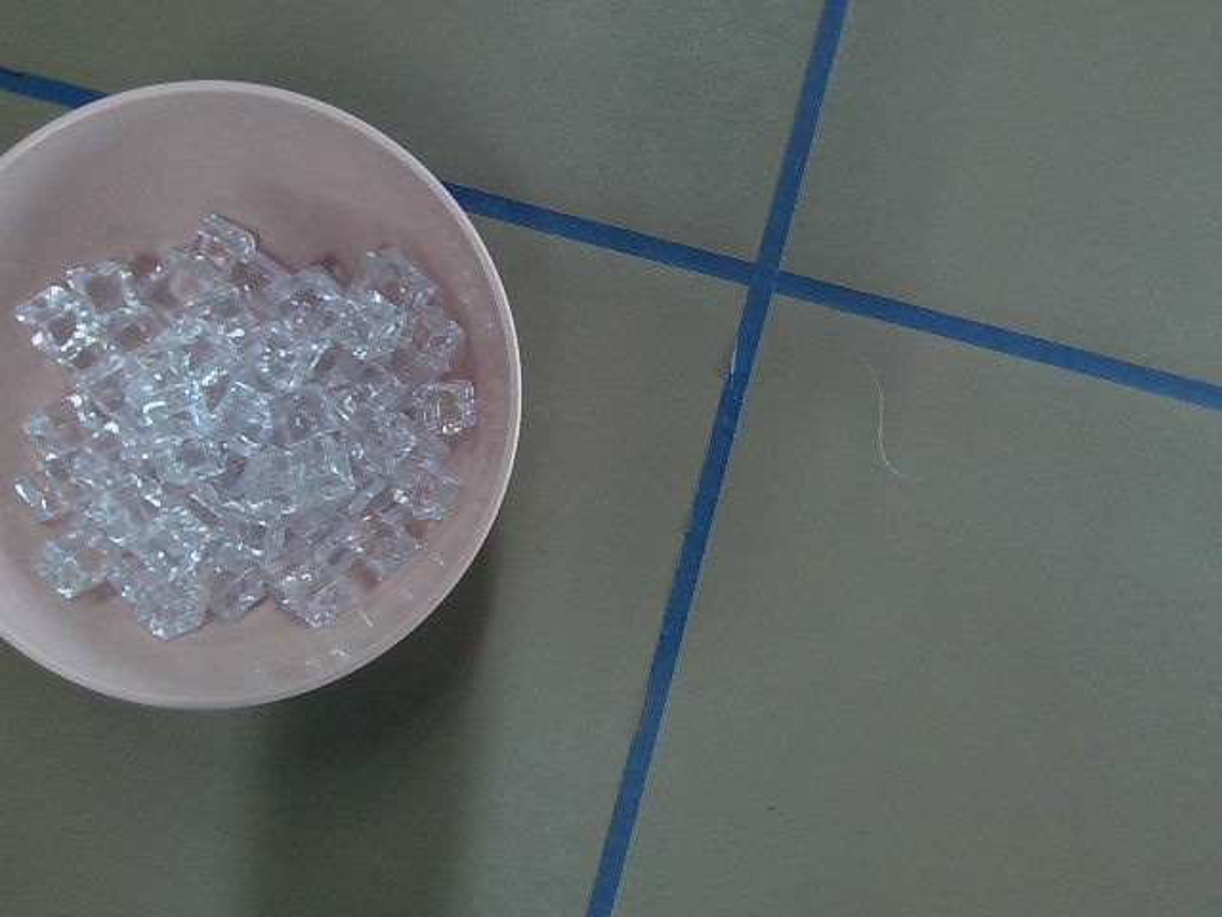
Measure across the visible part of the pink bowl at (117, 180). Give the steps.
Physical size ≈ 19.8 cm
Edges: (260, 86), (260, 702)
Size in pixels = 702 - 86 = 616 px
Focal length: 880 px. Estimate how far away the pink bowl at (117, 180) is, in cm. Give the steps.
Depth = focal length × physical size / size in pixels = 880 × 19.8 / 616 = 28.3 cm
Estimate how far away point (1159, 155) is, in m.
0.388
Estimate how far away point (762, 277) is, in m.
0.383
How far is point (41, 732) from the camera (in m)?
0.372
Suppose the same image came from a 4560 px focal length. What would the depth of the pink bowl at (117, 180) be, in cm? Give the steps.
Depth = focal length × physical size / size in pixels = 4560 × 19.8 / 616 = 146.6 cm
